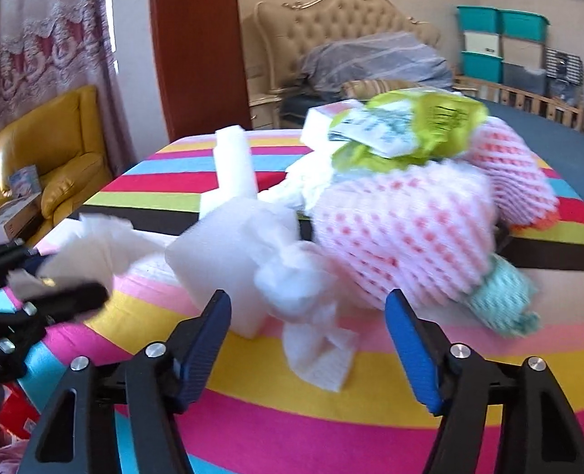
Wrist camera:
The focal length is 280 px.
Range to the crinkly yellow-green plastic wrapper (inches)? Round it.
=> approx. 5 inches
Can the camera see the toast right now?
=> no
